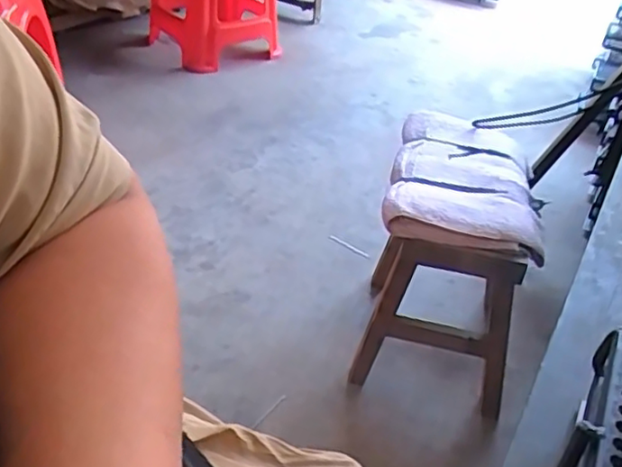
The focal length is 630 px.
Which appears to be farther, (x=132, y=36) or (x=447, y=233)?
(x=132, y=36)

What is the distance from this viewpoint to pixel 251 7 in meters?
2.161

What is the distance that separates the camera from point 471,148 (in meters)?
1.056

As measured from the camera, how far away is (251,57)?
2.164m

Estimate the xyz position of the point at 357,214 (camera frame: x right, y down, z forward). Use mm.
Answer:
(108, -45, 1456)

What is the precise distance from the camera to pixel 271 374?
115.1 cm

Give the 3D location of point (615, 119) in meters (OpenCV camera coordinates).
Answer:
(0.746, -0.280, 1.540)

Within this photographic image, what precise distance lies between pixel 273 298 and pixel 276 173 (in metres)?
0.478

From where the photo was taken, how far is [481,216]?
2.922 ft

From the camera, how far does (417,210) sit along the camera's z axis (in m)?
0.877

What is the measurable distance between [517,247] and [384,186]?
0.657m

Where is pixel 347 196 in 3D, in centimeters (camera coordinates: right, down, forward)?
(8.7, -8.7, 149.0)

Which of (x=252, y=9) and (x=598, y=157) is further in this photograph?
(x=252, y=9)

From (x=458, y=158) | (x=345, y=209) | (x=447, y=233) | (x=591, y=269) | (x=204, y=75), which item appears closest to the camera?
(x=591, y=269)

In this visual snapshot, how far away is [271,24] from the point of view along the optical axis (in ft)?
6.611

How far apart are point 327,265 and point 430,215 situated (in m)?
0.457

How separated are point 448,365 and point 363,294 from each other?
249 millimetres

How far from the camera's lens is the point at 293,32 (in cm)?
237.1

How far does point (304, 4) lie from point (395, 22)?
0.441m

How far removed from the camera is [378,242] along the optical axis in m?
1.383

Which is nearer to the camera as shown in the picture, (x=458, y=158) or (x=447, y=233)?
(x=447, y=233)

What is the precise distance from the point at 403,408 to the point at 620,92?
0.914m

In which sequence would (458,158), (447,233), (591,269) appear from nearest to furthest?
(591,269) → (447,233) → (458,158)
